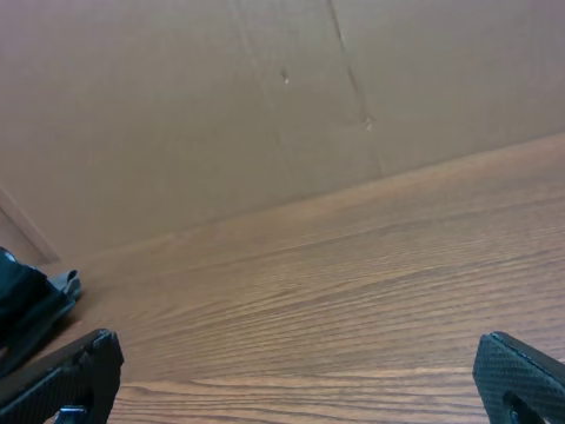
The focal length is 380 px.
> Need depth of the spot at pixel 233,73 from the camera. No need to be exact.
61 cm
> Depth reading at the spot at pixel 11,342? No need to be exact.
54 cm
> Which has the larger depth value, the spot at pixel 369,87 or the spot at pixel 466,227?
the spot at pixel 369,87
> Let me know whether the spot at pixel 13,369 is farther from the camera than 40 cm. Write 1 for yes and 0 for no.
1
> how far away is the spot at pixel 158,279 from the camera in this shot
No need to be exact.
64 cm
